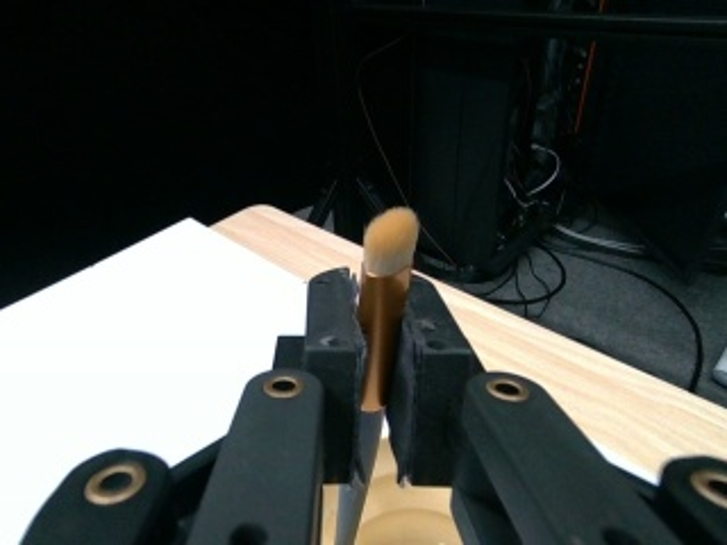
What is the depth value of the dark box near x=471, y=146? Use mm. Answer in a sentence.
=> The dark box near x=471, y=146 is at a depth of 1297 mm.
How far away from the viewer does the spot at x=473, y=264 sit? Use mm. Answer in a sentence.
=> The z-distance from the camera to the spot at x=473, y=264 is 1483 mm.
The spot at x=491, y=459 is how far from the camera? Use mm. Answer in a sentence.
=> Seen from the camera, the spot at x=491, y=459 lies at a depth of 62 mm.
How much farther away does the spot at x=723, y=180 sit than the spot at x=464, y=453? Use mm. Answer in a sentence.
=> The spot at x=723, y=180 is more remote from the camera than the spot at x=464, y=453 by 1092 mm.
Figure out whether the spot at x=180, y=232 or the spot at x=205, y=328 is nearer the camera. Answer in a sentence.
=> Weighing the spot at x=205, y=328 against the spot at x=180, y=232 for camera distance, the nearer is the spot at x=205, y=328.
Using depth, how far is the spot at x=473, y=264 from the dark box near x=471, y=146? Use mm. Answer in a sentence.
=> Going straight from the spot at x=473, y=264 to the dark box near x=471, y=146 covers 356 mm.
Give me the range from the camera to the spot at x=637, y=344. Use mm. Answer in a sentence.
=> The camera is separated from the spot at x=637, y=344 by 1291 mm.
